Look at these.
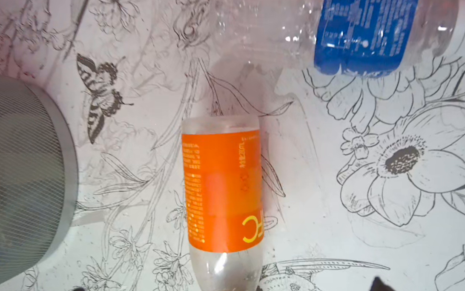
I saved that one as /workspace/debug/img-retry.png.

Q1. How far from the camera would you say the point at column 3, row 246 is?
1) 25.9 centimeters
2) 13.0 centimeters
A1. 1

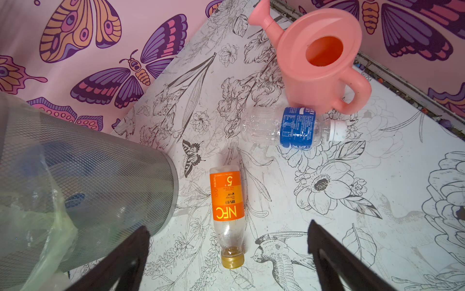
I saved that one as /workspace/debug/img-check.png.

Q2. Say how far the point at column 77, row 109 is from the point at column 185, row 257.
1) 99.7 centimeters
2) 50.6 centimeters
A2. 2

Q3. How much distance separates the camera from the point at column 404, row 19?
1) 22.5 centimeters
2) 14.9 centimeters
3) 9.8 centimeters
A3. 1

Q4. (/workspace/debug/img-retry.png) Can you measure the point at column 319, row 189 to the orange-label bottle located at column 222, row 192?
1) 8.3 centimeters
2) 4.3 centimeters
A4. 1

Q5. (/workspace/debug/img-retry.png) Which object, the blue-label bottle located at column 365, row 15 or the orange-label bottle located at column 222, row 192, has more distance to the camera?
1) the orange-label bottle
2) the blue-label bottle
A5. 1

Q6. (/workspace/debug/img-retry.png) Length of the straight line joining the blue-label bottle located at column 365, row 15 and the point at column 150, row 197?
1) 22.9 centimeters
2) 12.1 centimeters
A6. 1

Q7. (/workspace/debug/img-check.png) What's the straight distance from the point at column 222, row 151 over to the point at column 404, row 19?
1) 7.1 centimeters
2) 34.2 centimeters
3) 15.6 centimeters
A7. 2

